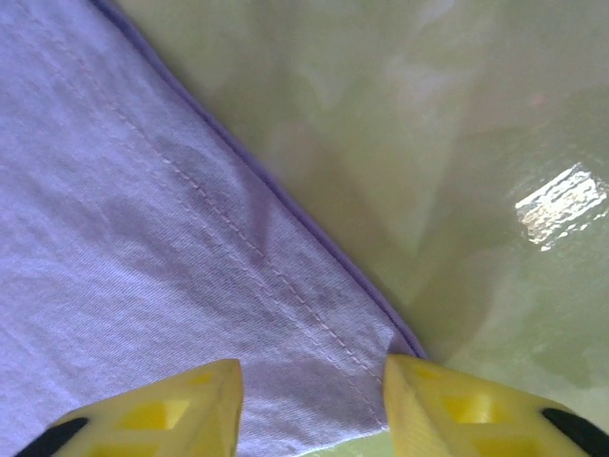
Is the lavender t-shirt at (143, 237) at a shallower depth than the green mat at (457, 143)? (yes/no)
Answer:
No
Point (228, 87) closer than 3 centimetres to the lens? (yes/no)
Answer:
No
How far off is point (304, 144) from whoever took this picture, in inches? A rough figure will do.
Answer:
Around 3 inches
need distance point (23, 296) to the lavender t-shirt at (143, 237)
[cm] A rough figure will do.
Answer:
Around 6 centimetres
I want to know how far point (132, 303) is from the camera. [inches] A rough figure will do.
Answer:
Around 4 inches
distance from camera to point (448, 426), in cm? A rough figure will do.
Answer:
Around 6 centimetres
